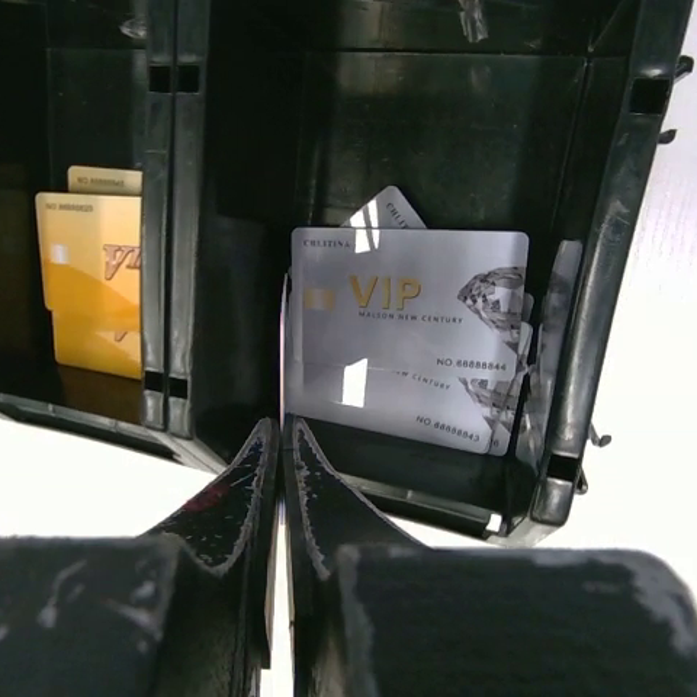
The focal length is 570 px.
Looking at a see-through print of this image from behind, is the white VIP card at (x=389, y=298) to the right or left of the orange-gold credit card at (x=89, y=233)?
Left.
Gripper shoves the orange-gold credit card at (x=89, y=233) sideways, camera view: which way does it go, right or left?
Left.
